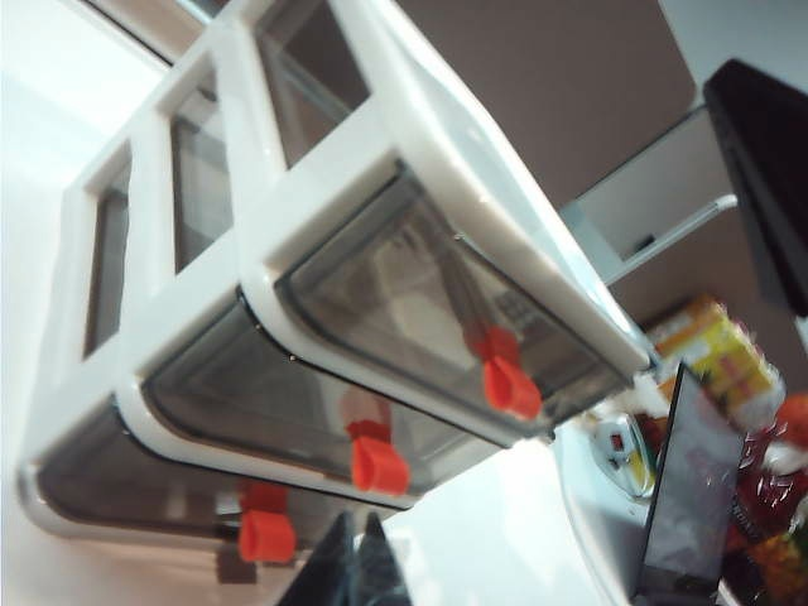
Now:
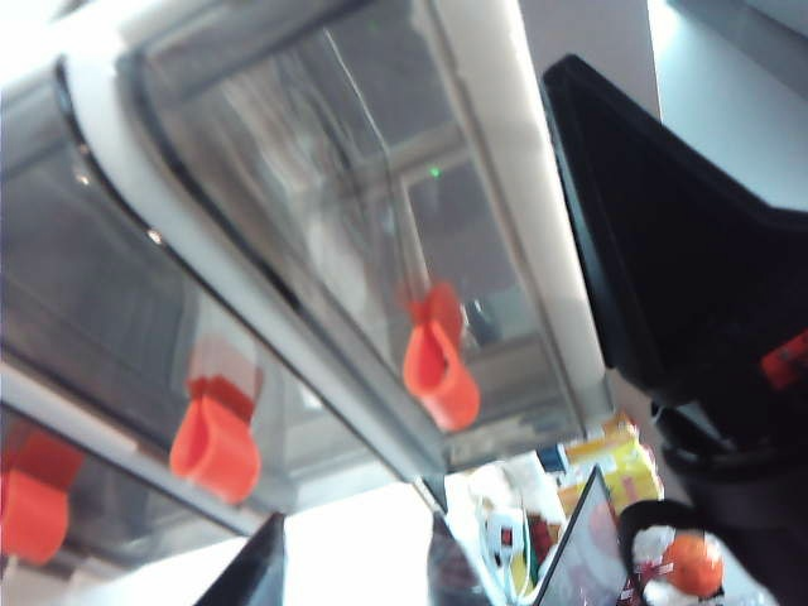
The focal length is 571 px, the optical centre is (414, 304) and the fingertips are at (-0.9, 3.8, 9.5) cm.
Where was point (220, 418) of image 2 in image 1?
[374, 447]
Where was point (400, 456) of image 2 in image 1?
[501, 435]
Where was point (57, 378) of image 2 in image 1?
[262, 449]
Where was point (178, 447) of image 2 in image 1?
[355, 474]
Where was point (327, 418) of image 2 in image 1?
[439, 424]
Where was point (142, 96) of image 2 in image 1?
[289, 294]
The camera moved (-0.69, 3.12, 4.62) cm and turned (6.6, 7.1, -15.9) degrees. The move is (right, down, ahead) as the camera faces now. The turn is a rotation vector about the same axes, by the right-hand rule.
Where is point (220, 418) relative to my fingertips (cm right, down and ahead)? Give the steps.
In image 1: (374, 447)
Lens distortion: small
With the camera's turn undone = (374, 447) rotated by (-6.6, -7.1, 15.9) degrees = (250, 495)
Parallax in y = 495 − 418 = 77 px
Pixels from centre = 495 − 304 = 191 px
Depth = (focal length × move down − pixels from centre × move ahead) ÷ parallax = (571 × 3.12 − 191 × 4.62) ÷ 77 = (1781.52 − 882.42) ÷ 77 = 899.1 ÷ 77 = 11.7 cm
Right of the camera = (x − centre x) × depth ÷ focal length = (220 − 414) × 11.7 ÷ 571 = -4.0 cm
Down from the camera = (y − centre y) × depth ÷ focal length = (418 − 304) × 11.7 ÷ 571 = 2.3 cm
Offset = (right, down, depth) − fingertips = (-4.0, 2.3, 11.7) − (-0.9, 3.8, 9.5) = (-3.1, -1.5, 2.2) cm
Between the fingers? no
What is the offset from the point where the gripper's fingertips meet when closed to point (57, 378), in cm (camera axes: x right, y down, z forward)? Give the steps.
In image 1: (262, 449)
Lens distortion: small
With the camera's turn undone = (262, 449) rotated by (-6.6, -7.1, 15.9) degrees = (130, 467)
Parallax in y = 467 − 378 = 89 px
Pixels from centre = 467 − 304 = 163 px
Depth = (focal length × move down − pixels from centre × move ahead) ÷ parallax = (571 × 3.12 − 163 × 4.62) ÷ 89 = (1781.52 − 753.06) ÷ 89 = 1028.46 ÷ 89 = 11.6 cm
Right of the camera = (x − centre x) × depth ÷ focal length = (57 − 414) × 11.6 ÷ 571 = -7.3 cm
Down from the camera = (y − centre y) × depth ÷ focal length = (378 − 304) × 11.6 ÷ 571 = 1.5 cm
Offset = (right, down, depth) − fingertips = (-7.3, 1.5, 11.6) − (-0.9, 3.8, 9.5) = (-6.4, -2.3, 2.1) cm
Between the fingers? no
